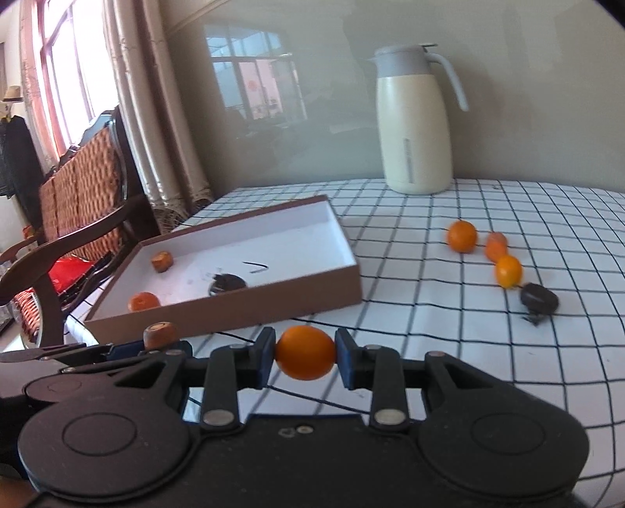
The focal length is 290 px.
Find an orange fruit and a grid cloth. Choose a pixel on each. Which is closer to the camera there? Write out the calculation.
Orange fruit: at (304, 350), depth ≈ 12.5 cm
Grid cloth: at (430, 297), depth ≈ 26.2 cm
Comparison: 12.5 < 26.2
Closer to the camera: orange fruit
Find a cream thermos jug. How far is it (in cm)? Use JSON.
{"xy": [413, 124], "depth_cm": 41.0}
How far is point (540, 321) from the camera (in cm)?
19.5
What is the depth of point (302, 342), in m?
0.127
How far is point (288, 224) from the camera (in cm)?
44.7
